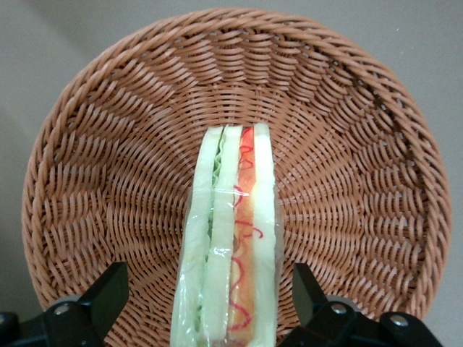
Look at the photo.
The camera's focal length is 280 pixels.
1. Advance the TCP 4 centimetres along its approach direction: would it remain short of the basket at [348, 144]? Return a boolean.
True
2. tool tip to the sandwich at [234, 238], distance please
[cm] No need to be exact.
3
3. Please say if the basket at [348, 144] is on the left or right of the tool.
right
4. What is the up/down distance the TCP must travel in the tool frame to align with the basket at [348, 144] in cm? No need to be exact. Use signs: + is up.
7
